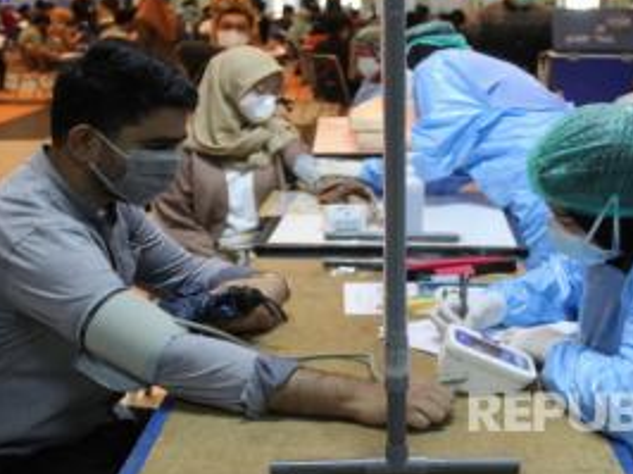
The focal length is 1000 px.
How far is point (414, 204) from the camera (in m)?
2.43
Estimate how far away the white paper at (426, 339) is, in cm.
174.9
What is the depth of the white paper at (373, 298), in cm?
196.9
